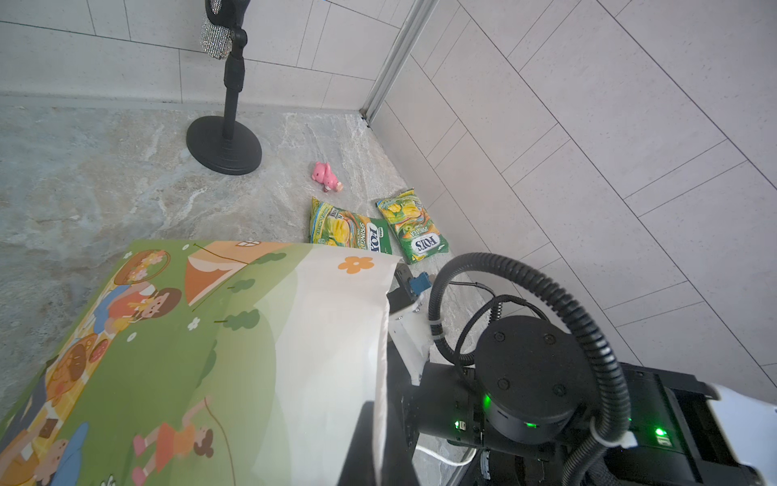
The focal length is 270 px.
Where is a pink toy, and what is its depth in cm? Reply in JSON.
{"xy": [322, 176], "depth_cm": 54.4}
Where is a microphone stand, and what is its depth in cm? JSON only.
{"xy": [222, 142], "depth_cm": 46.2}
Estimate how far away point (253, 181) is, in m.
0.475
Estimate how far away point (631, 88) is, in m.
0.433
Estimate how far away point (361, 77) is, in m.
0.683
